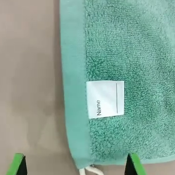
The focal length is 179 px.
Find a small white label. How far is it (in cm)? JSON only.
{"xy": [105, 99], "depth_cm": 14.9}
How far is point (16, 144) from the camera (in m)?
0.162
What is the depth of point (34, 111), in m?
0.151
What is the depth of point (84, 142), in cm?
15.9
